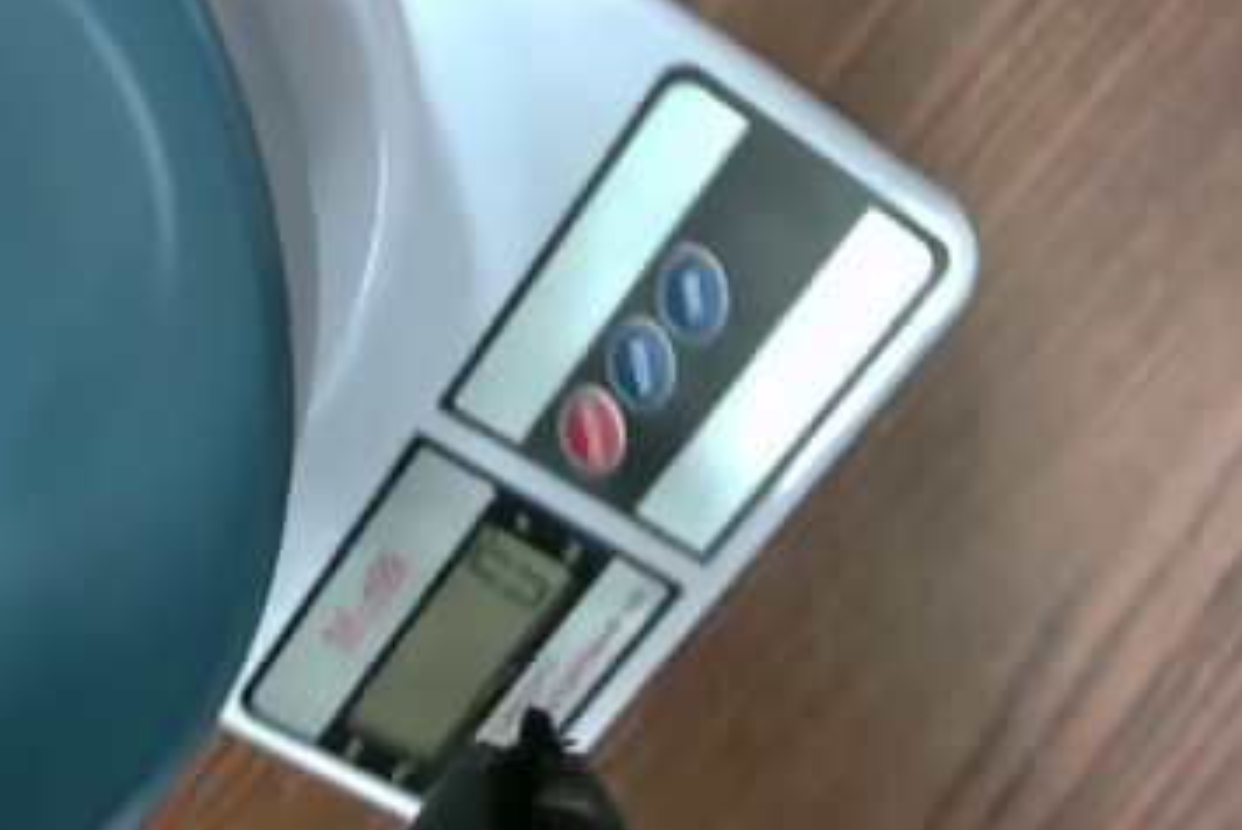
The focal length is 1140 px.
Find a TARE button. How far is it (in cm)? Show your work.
Location: (690, 285)
Endpoints: (694, 246), (694, 341)
Size in pixels = 341 − 246 = 95 px
True size ≈ 1.5 cm
Depth = focal length × true size ÷ size in pixels = 1140 × 1.5 ÷ 95 = 18.0 cm
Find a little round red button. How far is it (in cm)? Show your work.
Location: (589, 425)
Endpoints: (591, 386), (591, 474)
Size in pixels = 474 − 386 = 88 px
True size ≈ 1.5 cm
Depth = focal length × true size ÷ size in pixels = 1140 × 1.5 ÷ 88 = 19.4 cm
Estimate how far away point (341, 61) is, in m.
0.166
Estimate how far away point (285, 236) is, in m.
0.177
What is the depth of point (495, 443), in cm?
19.3
